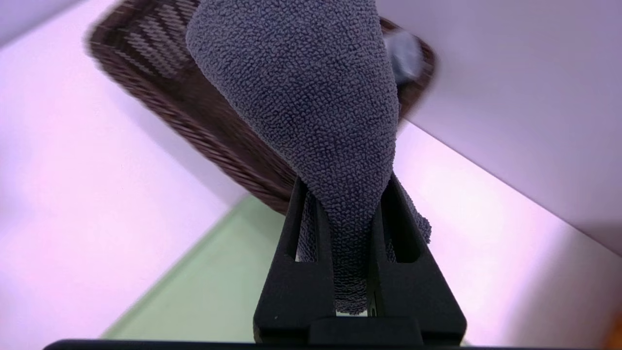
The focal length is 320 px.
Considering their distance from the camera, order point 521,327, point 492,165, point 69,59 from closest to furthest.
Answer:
point 521,327 → point 492,165 → point 69,59

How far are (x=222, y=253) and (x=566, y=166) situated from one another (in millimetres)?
323

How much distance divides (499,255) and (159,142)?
1.269 ft

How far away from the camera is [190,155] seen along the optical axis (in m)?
0.36

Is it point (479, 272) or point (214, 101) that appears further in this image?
point (214, 101)

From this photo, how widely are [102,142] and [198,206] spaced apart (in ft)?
0.49

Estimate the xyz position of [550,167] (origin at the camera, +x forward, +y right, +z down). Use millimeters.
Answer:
(283, 215, -8)

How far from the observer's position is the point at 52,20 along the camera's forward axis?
0.46 meters

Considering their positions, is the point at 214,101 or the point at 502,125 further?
the point at 214,101

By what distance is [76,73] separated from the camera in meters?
0.42

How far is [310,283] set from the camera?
72 mm

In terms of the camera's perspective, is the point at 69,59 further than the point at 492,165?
Yes

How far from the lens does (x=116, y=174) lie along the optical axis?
350mm

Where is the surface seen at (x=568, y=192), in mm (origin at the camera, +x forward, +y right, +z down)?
(289, 236, 15)

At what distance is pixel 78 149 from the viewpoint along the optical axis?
36.5 cm

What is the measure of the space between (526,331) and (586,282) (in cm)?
8.0

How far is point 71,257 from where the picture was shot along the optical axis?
12.23 inches

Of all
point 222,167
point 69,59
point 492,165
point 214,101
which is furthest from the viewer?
point 69,59

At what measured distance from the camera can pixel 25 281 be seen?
11.87 inches

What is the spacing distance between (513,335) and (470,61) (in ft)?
0.80

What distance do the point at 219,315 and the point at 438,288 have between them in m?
0.26

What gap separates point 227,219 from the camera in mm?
326

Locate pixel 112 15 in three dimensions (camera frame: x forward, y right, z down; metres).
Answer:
(0.298, -0.192, -0.154)
